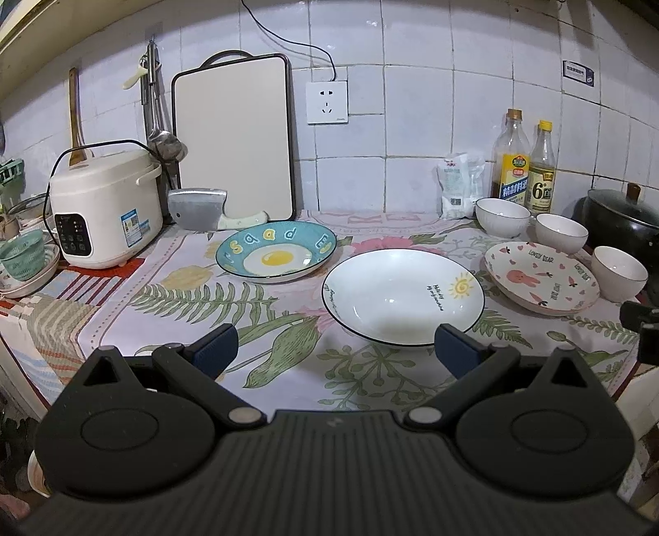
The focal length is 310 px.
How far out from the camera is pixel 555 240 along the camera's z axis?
1.490 feet

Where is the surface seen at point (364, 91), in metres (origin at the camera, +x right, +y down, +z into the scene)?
(0.068, -0.345, 0.582)

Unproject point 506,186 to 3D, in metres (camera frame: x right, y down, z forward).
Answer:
(0.385, -0.152, 0.592)

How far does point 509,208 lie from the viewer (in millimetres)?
585

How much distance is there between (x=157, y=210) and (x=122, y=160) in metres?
0.16

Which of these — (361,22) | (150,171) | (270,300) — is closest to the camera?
(270,300)

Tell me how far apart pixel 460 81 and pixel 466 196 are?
0.855 ft

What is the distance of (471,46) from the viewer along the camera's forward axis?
1.668 feet

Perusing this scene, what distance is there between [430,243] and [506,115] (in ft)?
1.22

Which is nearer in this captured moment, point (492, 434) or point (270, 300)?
point (492, 434)

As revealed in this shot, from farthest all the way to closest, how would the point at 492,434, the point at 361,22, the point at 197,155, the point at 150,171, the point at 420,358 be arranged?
the point at 197,155 → the point at 150,171 → the point at 361,22 → the point at 420,358 → the point at 492,434

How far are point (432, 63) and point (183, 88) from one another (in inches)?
21.75

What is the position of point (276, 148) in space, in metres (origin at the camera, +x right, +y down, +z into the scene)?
(-0.116, -0.224, 0.609)

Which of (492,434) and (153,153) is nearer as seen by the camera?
(492,434)

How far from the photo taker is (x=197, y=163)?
0.63 m

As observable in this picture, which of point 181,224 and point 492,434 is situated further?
point 181,224

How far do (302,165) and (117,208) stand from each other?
0.41 meters

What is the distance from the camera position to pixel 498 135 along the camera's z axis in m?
0.60

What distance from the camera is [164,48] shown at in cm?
52.8

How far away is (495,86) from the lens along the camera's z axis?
0.55 m

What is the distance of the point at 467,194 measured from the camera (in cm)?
62.4

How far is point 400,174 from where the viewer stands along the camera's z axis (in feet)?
2.18

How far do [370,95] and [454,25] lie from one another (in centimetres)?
26.3
